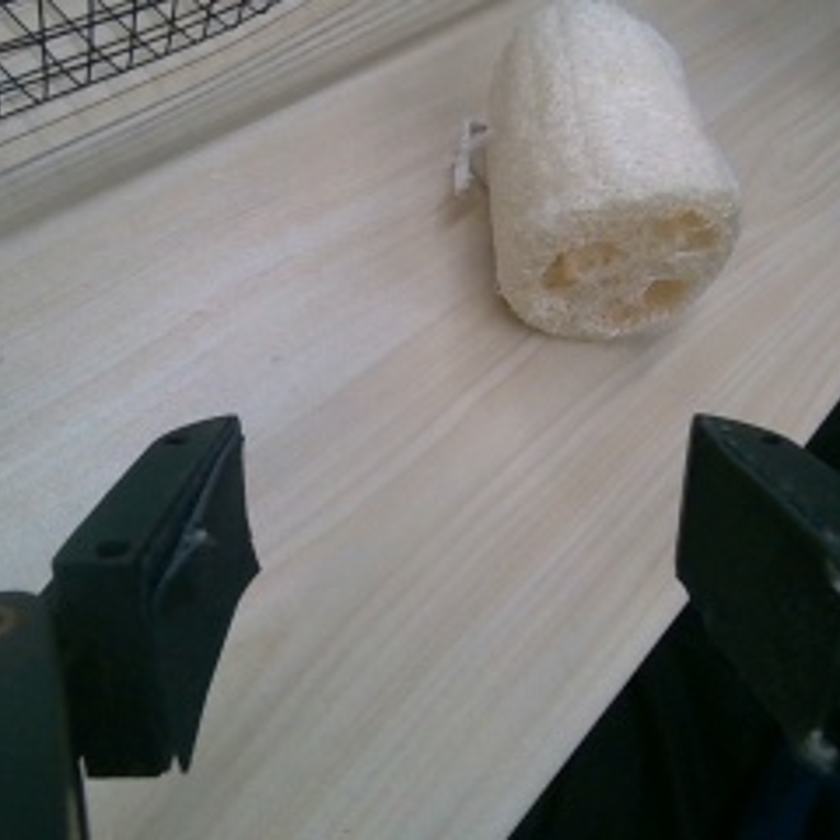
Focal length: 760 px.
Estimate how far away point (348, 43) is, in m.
0.25
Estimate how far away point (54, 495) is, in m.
0.17
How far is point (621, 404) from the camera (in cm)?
23.4
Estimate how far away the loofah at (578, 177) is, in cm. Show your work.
Real size: about 5.8 cm
Opposite edges: (490, 220), (698, 119)
Size in pixels = sqrt((698 - 490)^2 + (220 - 119)^2) = 231 px
Distance = focal length * real size / size in pixels = 760 * 5.8 / 231 = 19.1 cm
